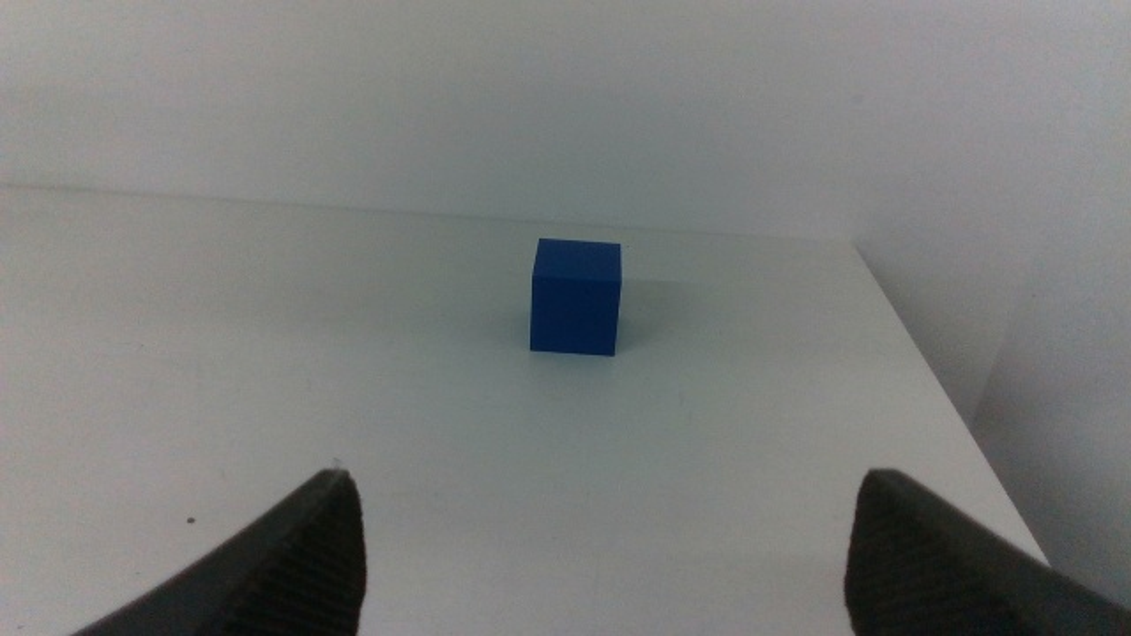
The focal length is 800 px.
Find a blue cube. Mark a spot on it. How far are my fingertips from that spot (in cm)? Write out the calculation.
Where the fingertips would meet: at (603, 537), depth ≈ 11.9 cm
Blue cube: at (578, 295), depth ≈ 45.6 cm
Ahead = object depth - fingertip depth = 45.6 - 11.9 = 33.7 cm
Right of the fingertips ≈ 0.7 cm
Down from the fingertips ≈ -4.7 cm
Distance = sqrt(ahead^2 + right^2 + down^2) = sqrt(33.7^2 + 0.7^2 + (-4.7)^2) = 34.0 cm
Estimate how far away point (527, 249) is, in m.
0.603
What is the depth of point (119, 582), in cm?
31.1
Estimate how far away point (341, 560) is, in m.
0.108
